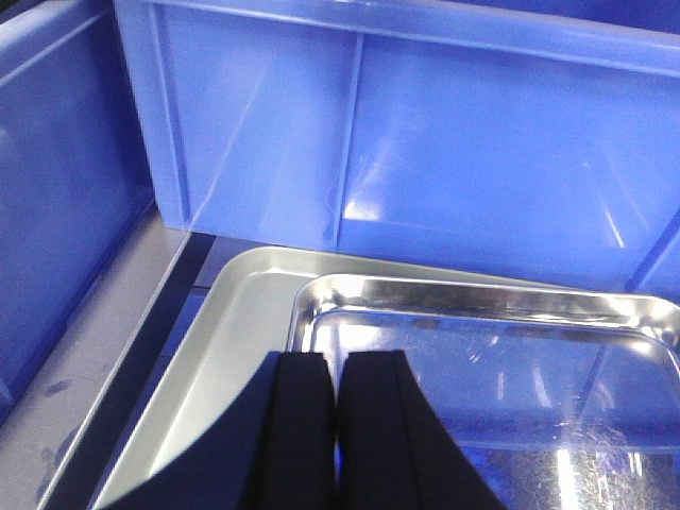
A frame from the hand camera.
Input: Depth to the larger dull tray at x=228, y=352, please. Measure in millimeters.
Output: It's about 307 millimeters away.
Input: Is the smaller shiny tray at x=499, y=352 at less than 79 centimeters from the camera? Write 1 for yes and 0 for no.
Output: 1
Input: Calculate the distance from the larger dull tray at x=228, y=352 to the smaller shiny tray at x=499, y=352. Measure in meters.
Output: Straight line: 0.163 meters.
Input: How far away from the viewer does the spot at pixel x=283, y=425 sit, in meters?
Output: I'd estimate 0.085 meters.
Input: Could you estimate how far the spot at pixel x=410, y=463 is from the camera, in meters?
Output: 0.074 meters.
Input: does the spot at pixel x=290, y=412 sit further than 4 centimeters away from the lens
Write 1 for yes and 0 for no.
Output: 1
